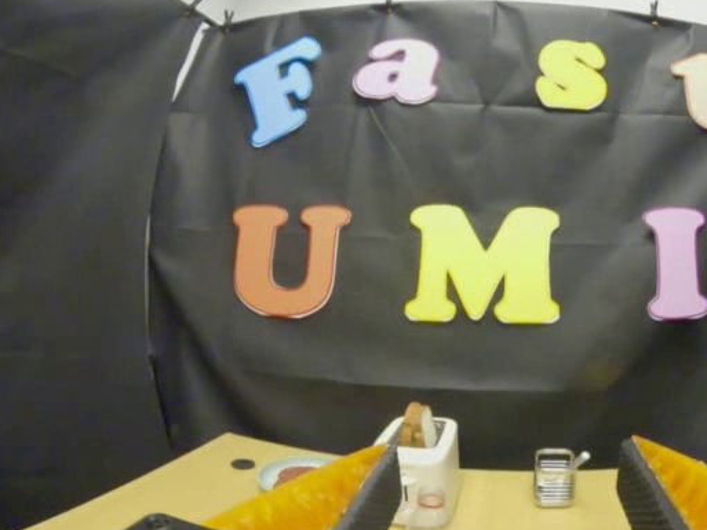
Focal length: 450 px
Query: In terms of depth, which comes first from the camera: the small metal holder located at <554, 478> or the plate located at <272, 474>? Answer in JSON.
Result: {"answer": "small metal holder"}
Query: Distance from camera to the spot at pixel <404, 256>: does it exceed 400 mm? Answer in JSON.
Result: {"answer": true}
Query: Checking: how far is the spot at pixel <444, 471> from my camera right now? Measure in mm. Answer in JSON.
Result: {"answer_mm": 633}
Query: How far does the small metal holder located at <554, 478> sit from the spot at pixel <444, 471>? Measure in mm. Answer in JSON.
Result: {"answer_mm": 204}
